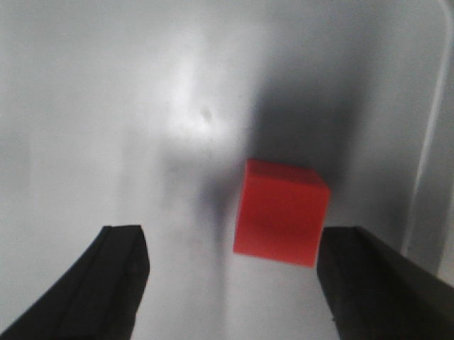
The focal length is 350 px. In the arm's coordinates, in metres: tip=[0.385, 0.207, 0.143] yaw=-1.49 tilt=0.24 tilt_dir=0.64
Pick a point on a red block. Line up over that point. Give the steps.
Red block: pixel (284, 197)
Going straight down, the gripper lands at: (236, 213)
Error right in the image: about 0.021 m
Error up in the image: about 0.008 m
Image right, in the arm's axes = (cos(yaw), sin(yaw)) = (cos(-1.49), sin(-1.49)) = (0.081, -0.997)
Image up, in the arm's axes = (-sin(yaw), cos(yaw)) = (0.997, 0.081)
Move = error right * image right + error up * image up = 0.021 * (0.081, -0.997) + 0.008 * (0.997, 0.081) = (0.010, -0.020) m
New position = tip + move = (0.385, 0.207) + (0.010, -0.020) = (0.395, 0.187) m
Length of the move = sqrt(0.010^2 + (-0.020)^2) = 0.022 m
Lined up before moving (within 0.02 m)? 0.022 >= 0.02, so no
